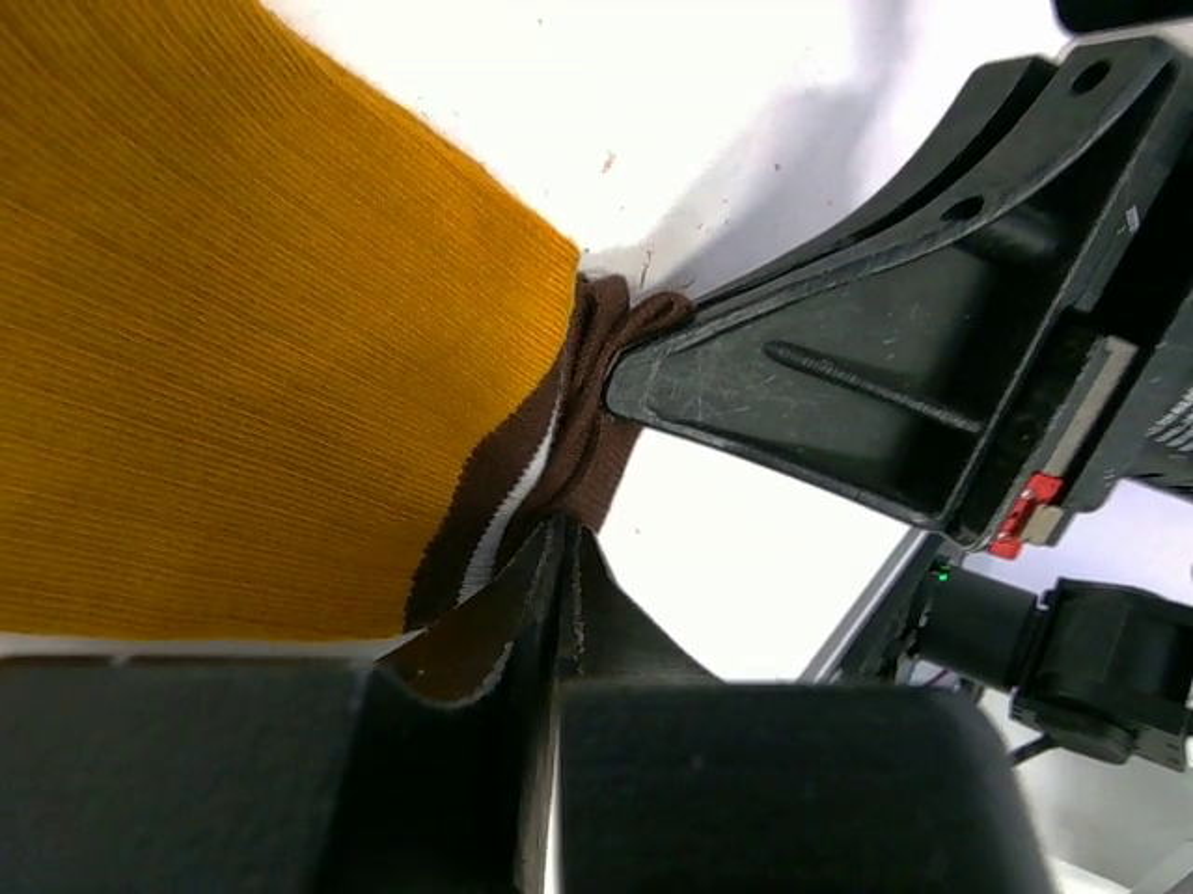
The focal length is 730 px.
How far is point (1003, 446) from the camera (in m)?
0.15
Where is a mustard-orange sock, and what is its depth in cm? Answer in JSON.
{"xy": [245, 336], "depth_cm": 10.3}
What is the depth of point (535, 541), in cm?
13.0
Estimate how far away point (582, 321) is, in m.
0.15
